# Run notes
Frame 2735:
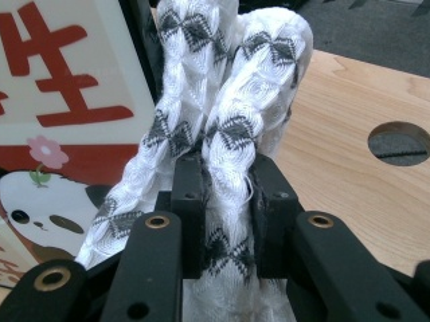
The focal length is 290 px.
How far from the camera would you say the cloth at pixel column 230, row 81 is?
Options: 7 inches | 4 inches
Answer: 4 inches
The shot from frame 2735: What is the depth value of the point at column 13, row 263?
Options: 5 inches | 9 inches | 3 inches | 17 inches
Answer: 9 inches
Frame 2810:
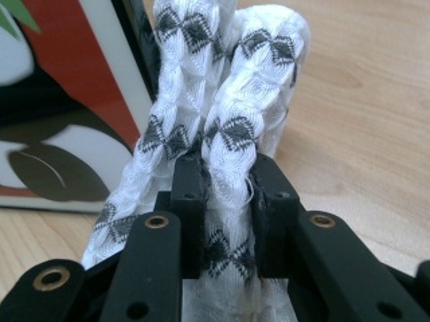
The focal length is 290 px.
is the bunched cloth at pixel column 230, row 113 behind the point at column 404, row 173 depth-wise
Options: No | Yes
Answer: No
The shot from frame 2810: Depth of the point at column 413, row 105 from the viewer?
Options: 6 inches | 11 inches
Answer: 6 inches
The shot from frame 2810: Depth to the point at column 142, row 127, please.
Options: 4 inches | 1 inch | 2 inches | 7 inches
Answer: 4 inches
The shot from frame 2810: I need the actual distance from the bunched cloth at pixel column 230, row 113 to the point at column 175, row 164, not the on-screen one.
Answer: 1 inch.
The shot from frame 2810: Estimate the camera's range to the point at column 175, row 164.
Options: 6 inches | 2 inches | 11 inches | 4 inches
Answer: 4 inches
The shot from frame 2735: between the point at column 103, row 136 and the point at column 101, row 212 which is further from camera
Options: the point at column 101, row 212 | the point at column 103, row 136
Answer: the point at column 103, row 136
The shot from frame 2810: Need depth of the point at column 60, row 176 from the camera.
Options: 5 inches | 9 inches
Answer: 5 inches
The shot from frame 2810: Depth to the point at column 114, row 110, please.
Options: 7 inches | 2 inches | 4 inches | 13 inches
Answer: 4 inches
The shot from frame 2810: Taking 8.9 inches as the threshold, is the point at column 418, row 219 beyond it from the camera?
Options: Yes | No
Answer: No
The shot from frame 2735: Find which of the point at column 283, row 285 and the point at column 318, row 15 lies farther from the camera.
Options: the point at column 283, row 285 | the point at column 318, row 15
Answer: the point at column 318, row 15
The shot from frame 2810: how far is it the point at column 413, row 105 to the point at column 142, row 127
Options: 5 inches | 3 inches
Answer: 5 inches
